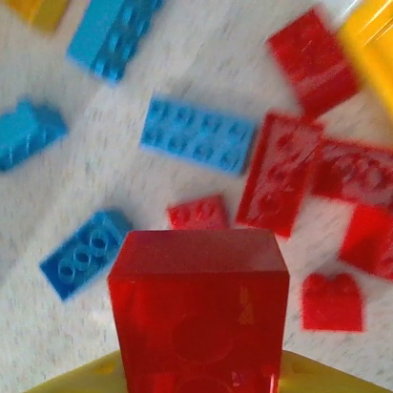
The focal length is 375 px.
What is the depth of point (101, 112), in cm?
24.8
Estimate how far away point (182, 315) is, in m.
0.07
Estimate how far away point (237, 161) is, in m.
0.21
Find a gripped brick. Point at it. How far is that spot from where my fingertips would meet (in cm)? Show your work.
Where the fingertips would meet: pixel (205, 371), depth ≈ 9.3 cm
Gripped brick: pixel (198, 343), depth ≈ 6.9 cm
Ahead = object depth - fingertip depth = 6.9 - 9.3 = -2.4 cm
Right of the fingertips ≈ -0.2 cm
Down from the fingertips ≈ -1.4 cm
Distance = √(ahead² + right² + down²) = √((-2.4)² + (-0.2)² + (-1.4)²) = 2.8 cm
